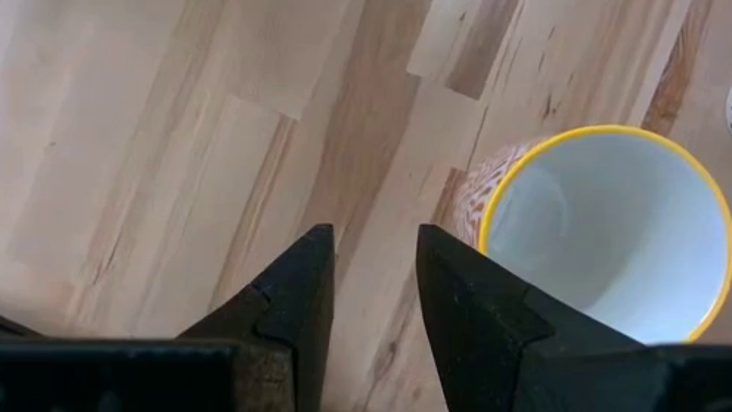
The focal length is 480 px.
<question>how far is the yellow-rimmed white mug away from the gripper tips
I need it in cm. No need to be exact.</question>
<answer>Around 21 centimetres</answer>
